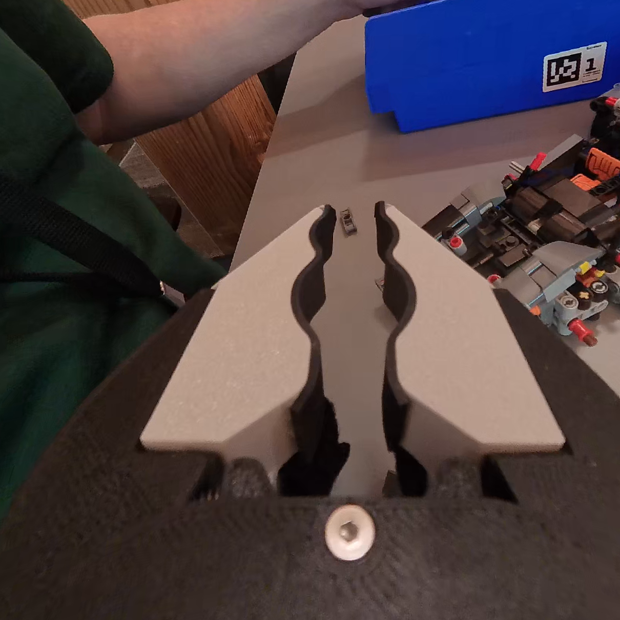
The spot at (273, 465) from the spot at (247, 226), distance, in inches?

11.2 inches

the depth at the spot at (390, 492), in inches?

7.5 inches

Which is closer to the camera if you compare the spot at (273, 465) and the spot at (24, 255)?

The spot at (273, 465)

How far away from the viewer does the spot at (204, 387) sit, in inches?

3.0 inches

